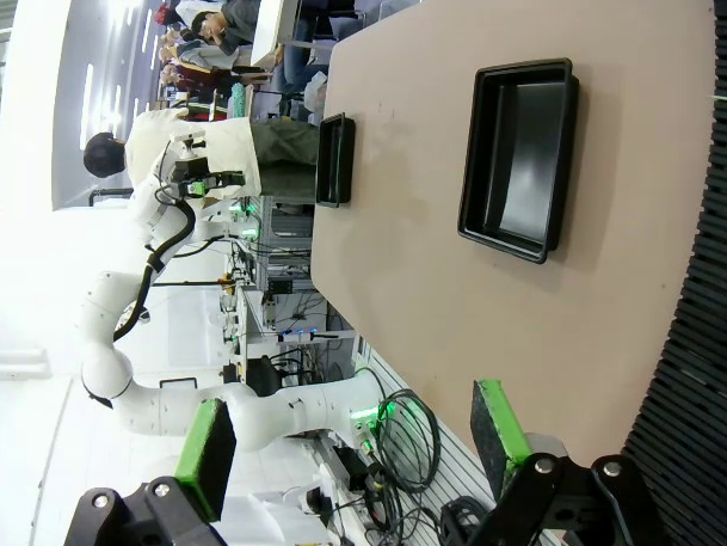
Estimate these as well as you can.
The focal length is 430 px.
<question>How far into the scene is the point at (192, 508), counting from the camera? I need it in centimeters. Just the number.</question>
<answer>8.0</answer>
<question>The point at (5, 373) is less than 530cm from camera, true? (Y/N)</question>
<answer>Y</answer>
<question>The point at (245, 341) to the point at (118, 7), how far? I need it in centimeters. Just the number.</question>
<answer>464.1</answer>
